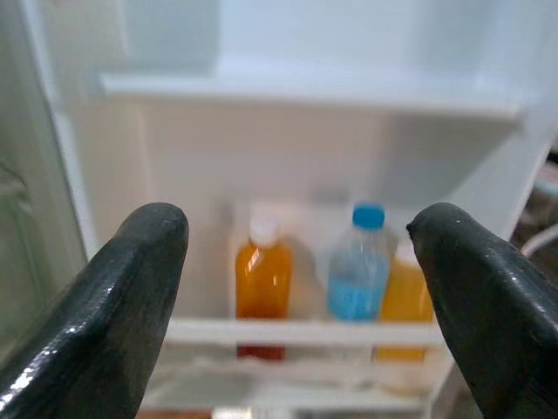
1. narrower than 2.4 cm, the blue-capped bottle at (359, 264)?
No
2. Give your best guess for how wide the white cap at (264, 226) is.
2.7 cm
3. Estimate depth: the white cap at (264, 226).
33.0 cm
